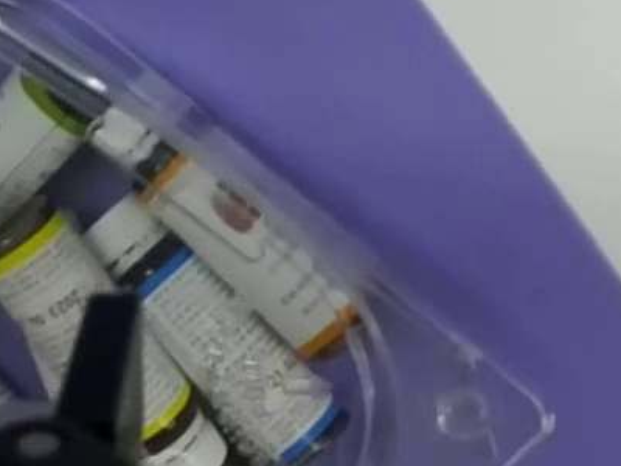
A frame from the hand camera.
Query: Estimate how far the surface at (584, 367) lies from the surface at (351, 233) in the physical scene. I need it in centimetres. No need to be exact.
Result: 6
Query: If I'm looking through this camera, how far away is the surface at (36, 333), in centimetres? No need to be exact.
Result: 26
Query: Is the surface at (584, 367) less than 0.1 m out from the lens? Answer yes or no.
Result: no
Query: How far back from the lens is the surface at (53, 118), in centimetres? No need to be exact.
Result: 27
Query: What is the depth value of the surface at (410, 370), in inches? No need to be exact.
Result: 10
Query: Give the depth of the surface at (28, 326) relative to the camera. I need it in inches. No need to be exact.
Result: 10
